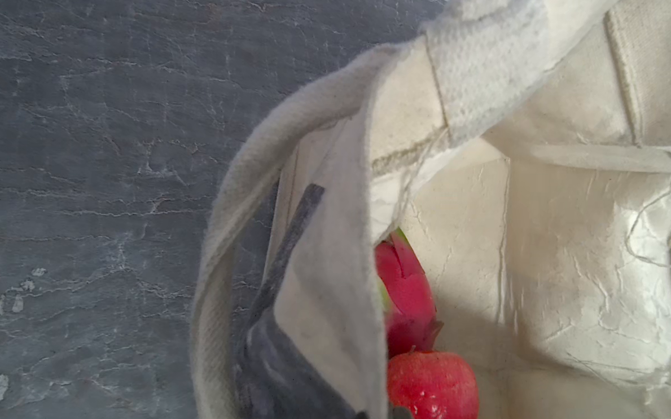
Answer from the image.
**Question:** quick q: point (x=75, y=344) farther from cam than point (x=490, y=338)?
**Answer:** no

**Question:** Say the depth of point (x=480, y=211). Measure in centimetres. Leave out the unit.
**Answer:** 34.9

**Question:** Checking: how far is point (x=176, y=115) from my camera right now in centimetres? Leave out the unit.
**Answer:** 34.2

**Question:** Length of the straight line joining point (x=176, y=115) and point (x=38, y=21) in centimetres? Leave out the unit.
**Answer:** 11.8

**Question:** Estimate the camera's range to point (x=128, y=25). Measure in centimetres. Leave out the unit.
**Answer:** 35.2

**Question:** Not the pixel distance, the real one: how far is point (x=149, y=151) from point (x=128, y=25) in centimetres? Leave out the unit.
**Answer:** 11.0

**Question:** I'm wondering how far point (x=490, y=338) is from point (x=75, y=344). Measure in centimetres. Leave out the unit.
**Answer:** 32.2

